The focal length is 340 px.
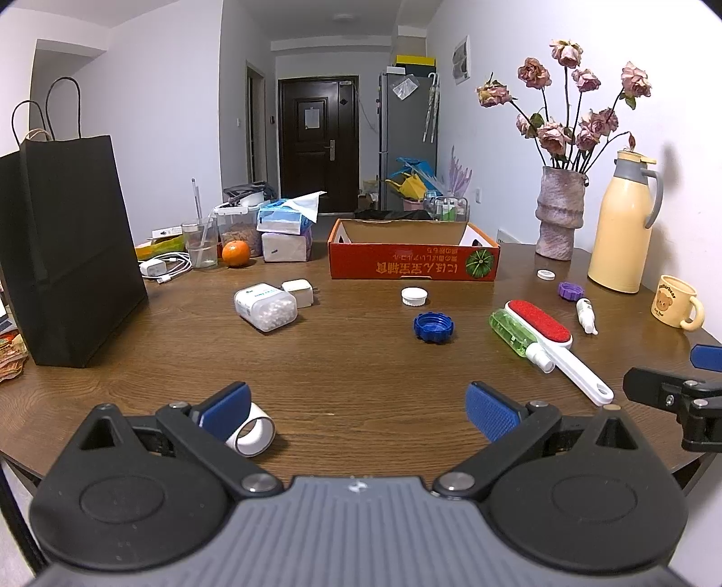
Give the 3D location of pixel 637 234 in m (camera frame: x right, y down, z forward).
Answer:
(0.592, -0.142, 0.527)

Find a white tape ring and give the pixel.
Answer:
[253,429]

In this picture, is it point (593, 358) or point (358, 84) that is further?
point (358, 84)

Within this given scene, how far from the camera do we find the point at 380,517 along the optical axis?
0.050 meters

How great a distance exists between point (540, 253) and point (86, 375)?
1006 mm

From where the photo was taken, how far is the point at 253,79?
3.407 metres

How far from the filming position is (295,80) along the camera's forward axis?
4.084m

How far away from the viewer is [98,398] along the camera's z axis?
308 millimetres

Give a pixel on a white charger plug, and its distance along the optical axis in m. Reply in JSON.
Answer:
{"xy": [299, 291], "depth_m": 0.518}

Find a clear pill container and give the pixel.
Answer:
(266, 307)

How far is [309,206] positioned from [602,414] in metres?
0.731

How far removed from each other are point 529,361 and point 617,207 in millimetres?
461

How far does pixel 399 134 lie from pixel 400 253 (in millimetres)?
2816

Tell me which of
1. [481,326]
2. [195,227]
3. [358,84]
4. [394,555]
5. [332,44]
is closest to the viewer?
[394,555]

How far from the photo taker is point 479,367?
383 mm

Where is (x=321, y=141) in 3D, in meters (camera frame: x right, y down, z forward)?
(-0.568, -2.325, 4.518)

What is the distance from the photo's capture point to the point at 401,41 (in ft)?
10.009

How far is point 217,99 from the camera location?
233.4 cm

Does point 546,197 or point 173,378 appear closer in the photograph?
point 173,378

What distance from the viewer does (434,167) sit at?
121.81 inches
